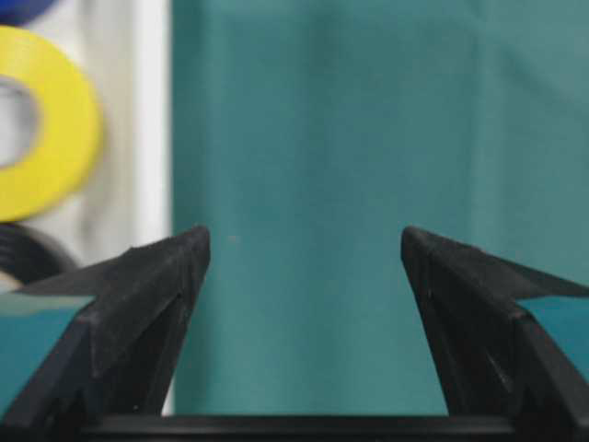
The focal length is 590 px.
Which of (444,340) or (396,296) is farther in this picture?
(396,296)

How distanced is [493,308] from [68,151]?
0.585 feet

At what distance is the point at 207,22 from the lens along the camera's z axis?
0.822 feet

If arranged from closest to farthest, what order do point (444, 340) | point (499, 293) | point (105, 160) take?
point (499, 293) < point (444, 340) < point (105, 160)

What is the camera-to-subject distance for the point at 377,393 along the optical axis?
24.2cm

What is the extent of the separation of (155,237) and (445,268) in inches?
4.28

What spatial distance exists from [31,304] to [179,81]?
163 mm

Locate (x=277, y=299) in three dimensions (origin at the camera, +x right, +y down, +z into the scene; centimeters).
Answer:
(-0.3, 3.4, 24.2)

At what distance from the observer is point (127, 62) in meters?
0.246

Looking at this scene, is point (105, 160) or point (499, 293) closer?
point (499, 293)

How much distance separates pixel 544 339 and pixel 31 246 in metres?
0.199

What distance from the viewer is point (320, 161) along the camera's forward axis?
247mm

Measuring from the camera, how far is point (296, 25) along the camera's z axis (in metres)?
0.252

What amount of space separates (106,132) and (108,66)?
0.092 ft

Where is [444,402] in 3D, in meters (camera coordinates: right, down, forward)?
(0.066, 0.077, 0.243)

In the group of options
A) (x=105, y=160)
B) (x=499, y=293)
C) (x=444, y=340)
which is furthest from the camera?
(x=105, y=160)

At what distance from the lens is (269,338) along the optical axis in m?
0.241

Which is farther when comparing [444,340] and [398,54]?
[398,54]

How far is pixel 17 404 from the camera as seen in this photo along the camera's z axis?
0.292 feet

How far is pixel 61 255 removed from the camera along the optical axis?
0.766 feet

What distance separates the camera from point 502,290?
10.4 cm

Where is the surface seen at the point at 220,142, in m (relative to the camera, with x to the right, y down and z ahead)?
(-0.027, -0.031, 0.246)

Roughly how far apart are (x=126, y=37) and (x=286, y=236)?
10.8 centimetres
